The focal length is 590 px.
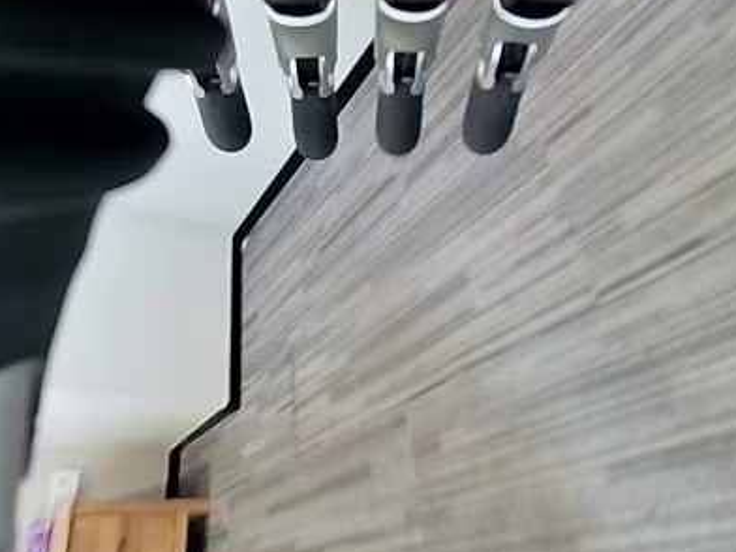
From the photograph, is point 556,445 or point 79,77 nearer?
point 79,77

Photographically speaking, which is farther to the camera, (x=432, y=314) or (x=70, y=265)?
(x=432, y=314)

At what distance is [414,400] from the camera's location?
3.399 feet

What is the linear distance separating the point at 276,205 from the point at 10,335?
67.71 inches

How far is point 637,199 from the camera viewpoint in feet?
2.483

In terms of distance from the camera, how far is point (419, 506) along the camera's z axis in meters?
0.971

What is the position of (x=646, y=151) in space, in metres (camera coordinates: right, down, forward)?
(0.345, -0.156, 0.758)

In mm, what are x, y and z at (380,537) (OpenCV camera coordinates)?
(19, 444, 1034)

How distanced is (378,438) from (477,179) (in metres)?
0.498

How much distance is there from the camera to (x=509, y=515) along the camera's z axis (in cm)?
82.2

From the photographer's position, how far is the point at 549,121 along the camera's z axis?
0.898m

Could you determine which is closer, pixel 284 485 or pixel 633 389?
pixel 633 389

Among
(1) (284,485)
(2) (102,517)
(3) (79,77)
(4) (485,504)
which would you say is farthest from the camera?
(2) (102,517)

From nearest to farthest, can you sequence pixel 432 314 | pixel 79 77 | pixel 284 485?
pixel 79 77
pixel 432 314
pixel 284 485

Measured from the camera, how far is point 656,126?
2.472 ft

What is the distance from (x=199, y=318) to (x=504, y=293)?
1.131 meters

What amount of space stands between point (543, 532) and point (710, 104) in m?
0.550

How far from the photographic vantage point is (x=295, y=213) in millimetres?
1645

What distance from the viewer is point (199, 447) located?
186.9 centimetres

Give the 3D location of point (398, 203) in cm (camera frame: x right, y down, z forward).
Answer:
(6.2, -14.6, 119.9)

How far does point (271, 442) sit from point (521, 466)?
0.792 meters

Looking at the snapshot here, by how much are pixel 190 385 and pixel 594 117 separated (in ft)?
4.218

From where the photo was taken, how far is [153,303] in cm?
172.6
